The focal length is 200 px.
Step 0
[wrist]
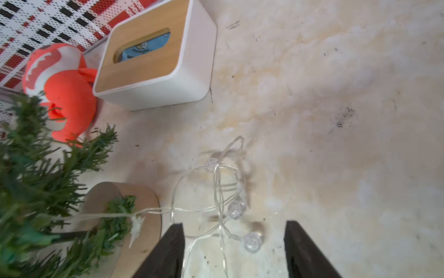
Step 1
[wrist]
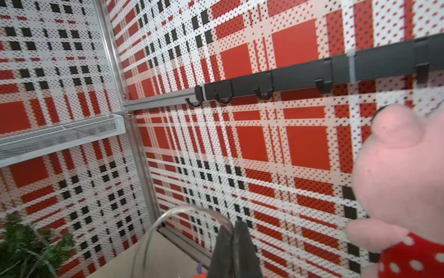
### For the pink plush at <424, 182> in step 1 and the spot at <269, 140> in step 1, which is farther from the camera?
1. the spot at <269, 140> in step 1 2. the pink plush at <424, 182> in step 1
1. the spot at <269, 140> in step 1

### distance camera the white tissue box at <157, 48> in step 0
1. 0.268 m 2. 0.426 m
1. 0.268 m

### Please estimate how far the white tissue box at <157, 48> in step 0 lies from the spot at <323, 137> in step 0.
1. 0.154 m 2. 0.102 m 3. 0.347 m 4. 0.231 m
4. 0.231 m

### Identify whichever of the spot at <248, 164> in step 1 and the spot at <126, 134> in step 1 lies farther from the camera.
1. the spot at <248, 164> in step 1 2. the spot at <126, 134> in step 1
2. the spot at <126, 134> in step 1

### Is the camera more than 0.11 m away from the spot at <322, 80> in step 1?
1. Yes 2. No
1. Yes

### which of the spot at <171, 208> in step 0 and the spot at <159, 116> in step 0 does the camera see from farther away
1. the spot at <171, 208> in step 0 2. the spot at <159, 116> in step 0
2. the spot at <159, 116> in step 0

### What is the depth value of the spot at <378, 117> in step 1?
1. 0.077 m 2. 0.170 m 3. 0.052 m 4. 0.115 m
2. 0.170 m

